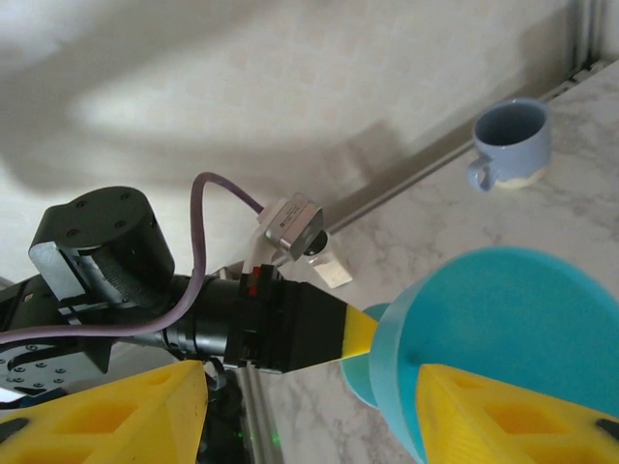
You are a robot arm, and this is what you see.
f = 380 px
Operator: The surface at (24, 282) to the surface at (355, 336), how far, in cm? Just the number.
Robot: 24.6
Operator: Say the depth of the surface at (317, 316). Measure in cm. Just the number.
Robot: 24.9
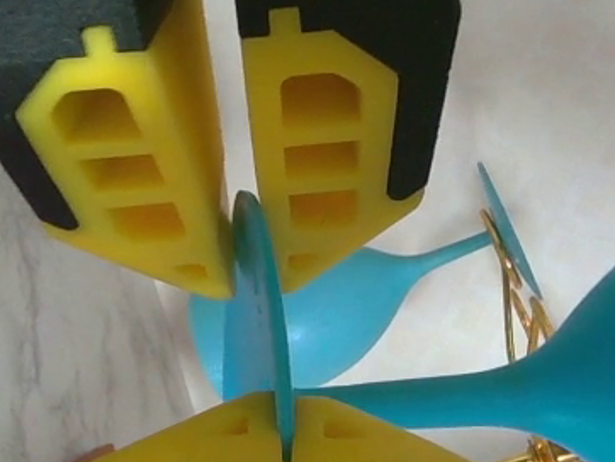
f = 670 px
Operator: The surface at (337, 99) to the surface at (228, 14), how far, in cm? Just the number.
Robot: 67.3
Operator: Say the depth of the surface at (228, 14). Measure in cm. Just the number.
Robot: 71.7
